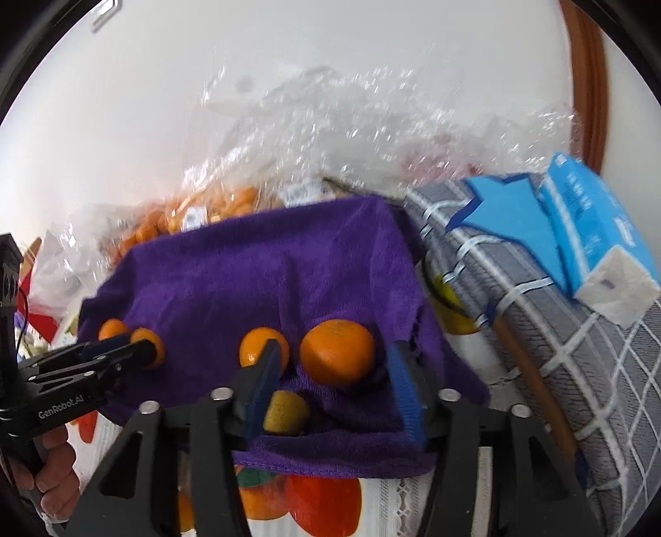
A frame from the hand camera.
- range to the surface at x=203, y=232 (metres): 0.253
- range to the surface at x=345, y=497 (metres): 0.098
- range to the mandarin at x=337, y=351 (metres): 0.128
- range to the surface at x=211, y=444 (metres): 0.052
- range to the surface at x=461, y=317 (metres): 0.166
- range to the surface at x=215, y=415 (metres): 0.063
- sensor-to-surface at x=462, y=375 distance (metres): 0.128
